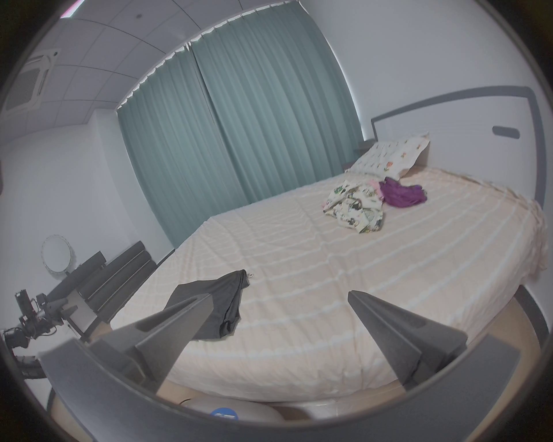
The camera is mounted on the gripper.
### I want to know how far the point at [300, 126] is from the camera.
Close to 151 cm.

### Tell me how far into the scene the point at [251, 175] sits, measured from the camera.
179 cm.

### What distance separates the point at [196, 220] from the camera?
214 cm.

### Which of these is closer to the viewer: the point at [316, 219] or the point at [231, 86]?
The point at [316, 219] is closest.

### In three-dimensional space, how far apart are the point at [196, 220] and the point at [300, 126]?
Approximately 194 cm.

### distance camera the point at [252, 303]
It's roughly 37 cm from the lens.

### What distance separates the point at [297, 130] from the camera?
Roughly 153 cm.

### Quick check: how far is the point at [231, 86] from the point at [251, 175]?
The distance is about 115 cm.

